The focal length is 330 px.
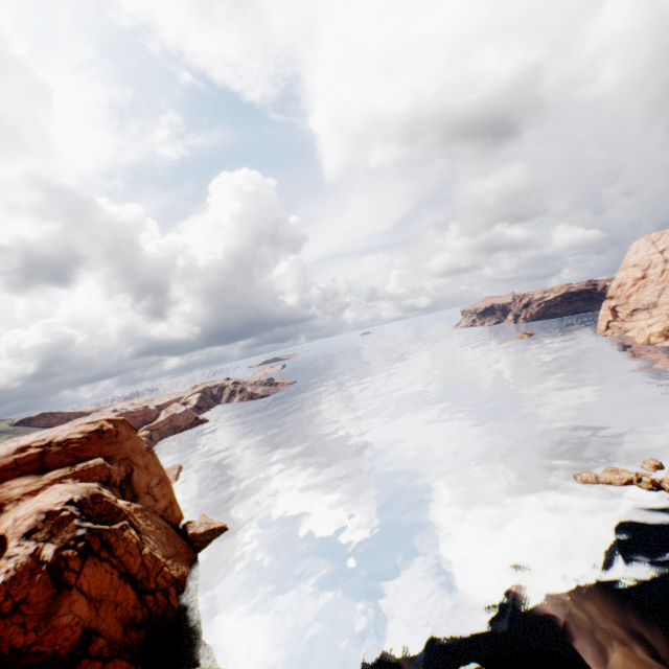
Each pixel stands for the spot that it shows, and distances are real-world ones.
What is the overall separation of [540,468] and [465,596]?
74.5 ft

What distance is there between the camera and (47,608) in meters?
23.7

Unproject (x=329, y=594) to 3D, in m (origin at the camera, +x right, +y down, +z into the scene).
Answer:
(-0.45, 25.04, 32.25)

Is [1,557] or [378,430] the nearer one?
[1,557]

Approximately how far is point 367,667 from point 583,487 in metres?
30.3

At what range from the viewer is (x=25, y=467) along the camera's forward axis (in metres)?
40.6

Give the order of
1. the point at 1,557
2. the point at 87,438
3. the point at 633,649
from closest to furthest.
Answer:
the point at 633,649, the point at 1,557, the point at 87,438

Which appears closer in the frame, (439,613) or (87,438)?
(439,613)

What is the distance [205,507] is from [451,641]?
44564 millimetres

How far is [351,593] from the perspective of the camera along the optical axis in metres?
31.7

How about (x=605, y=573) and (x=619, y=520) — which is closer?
(x=605, y=573)

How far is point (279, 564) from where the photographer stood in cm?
3812

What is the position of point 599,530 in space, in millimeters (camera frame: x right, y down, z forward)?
(25251, 18677, 31875)

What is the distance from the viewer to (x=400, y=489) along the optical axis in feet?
155

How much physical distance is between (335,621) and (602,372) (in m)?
75.7

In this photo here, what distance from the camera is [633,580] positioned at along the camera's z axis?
26281 mm

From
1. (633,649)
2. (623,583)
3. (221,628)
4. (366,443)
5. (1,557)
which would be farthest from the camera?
(366,443)

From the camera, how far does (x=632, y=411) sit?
53.1 m

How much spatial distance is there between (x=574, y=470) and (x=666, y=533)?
12121 millimetres

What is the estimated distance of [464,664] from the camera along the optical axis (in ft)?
76.8

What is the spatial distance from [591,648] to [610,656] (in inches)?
41.2

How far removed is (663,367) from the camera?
67938 millimetres

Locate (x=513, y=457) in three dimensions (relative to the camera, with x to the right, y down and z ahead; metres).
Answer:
(25.96, 17.79, 48.44)
